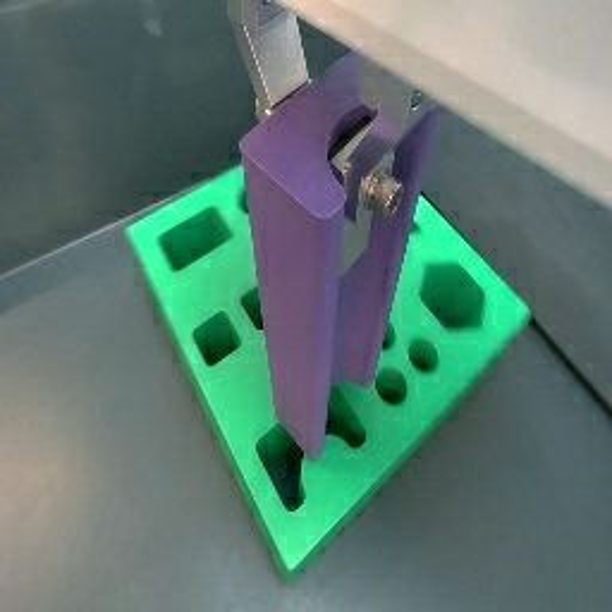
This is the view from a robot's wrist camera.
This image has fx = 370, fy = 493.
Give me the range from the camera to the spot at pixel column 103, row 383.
11.4 in.
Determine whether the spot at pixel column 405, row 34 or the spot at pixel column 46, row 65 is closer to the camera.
The spot at pixel column 405, row 34.
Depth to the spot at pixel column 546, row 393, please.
12.3 in.
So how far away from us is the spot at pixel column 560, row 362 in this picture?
12.8 in.
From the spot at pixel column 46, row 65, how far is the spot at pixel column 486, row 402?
15.8 in.
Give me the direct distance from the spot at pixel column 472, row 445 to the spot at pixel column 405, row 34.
10.6 in.
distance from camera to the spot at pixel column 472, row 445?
11.3 in.
